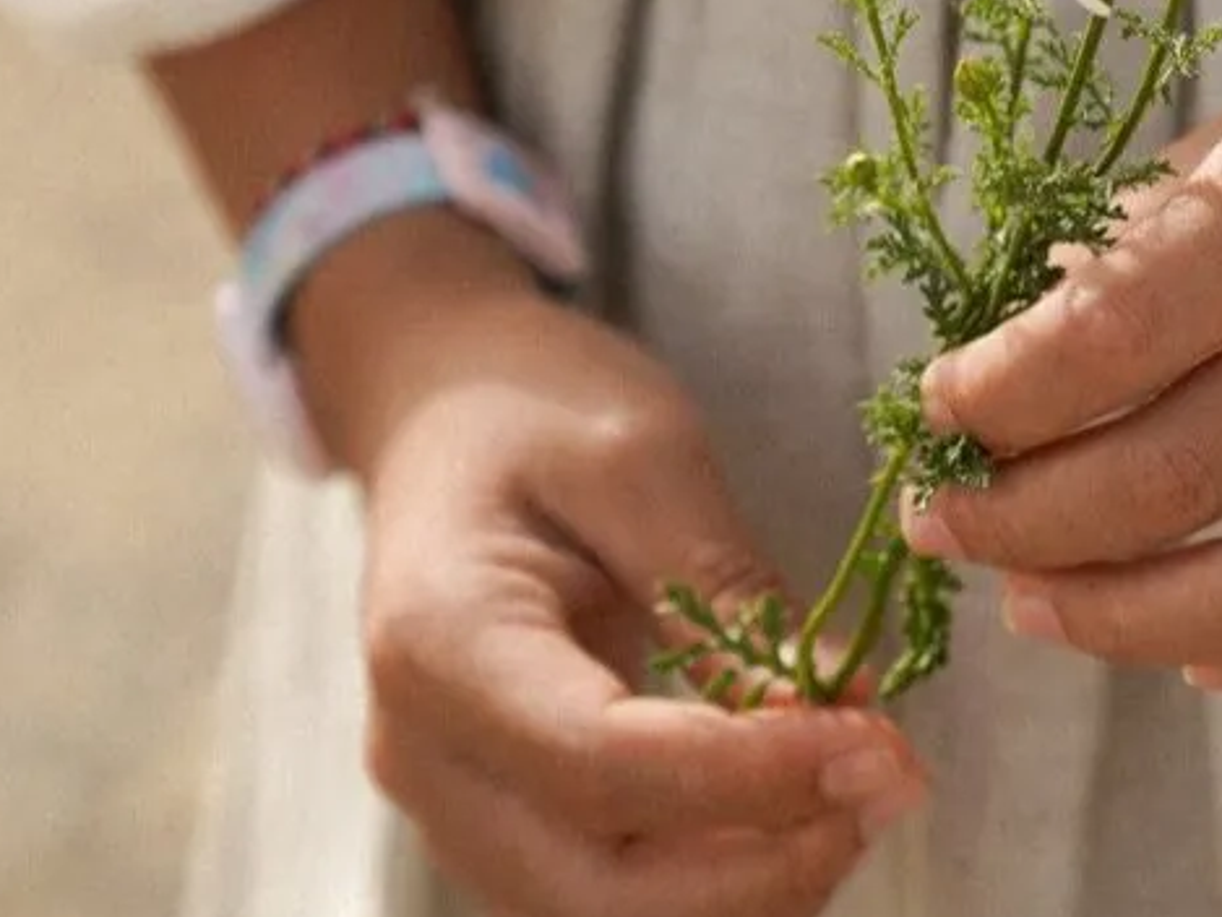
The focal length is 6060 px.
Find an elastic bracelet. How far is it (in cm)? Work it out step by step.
Location: (360, 201)
Edge pixels: (225, 350), (514, 141)
Span in the image = √((514 − 225)² + (350 − 141)²) = 357 px
Actual span ≈ 5.9 cm
Distance = focal length × actual span ÷ span in the image = 6060 × 5.9 ÷ 357 = 100.2 cm
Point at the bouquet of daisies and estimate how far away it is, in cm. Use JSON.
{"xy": [1009, 45], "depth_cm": 77.3}
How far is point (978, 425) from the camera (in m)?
0.811
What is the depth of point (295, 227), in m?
0.997
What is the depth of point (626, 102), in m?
1.023
